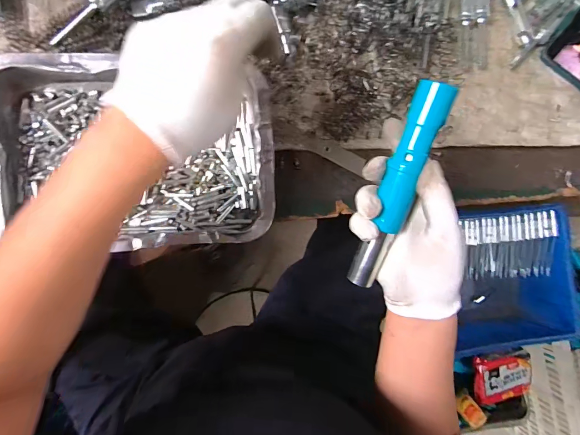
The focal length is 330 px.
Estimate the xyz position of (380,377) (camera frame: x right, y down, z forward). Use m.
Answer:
(0.093, 0.164, 0.334)

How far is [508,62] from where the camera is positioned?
1.319ft

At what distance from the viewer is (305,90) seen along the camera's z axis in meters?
0.37

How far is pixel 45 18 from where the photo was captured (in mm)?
333

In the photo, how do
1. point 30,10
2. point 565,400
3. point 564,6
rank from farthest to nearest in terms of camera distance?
point 565,400 → point 564,6 → point 30,10

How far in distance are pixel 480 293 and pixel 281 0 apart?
0.69 meters

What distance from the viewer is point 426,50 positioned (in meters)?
0.38

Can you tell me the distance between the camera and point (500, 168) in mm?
398

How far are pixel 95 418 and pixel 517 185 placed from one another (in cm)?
63.6

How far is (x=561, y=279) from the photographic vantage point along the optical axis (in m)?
0.63

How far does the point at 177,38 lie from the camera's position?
0.680ft

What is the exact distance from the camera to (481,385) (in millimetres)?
663

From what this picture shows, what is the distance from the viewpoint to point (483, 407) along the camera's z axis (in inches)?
27.37

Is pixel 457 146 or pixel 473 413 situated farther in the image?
pixel 473 413

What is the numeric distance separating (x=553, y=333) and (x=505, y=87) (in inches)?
20.95

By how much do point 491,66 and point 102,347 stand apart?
64.0cm

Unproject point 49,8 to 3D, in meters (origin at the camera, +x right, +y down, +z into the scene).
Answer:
(-0.247, -0.215, 0.335)

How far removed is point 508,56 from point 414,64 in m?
0.12

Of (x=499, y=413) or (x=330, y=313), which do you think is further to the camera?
(x=499, y=413)

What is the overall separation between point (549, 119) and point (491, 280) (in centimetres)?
40.6

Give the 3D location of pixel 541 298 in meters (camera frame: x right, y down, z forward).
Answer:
(0.513, 0.165, 0.662)

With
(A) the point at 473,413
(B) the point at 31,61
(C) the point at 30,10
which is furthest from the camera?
(A) the point at 473,413

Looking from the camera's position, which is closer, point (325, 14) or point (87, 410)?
point (325, 14)
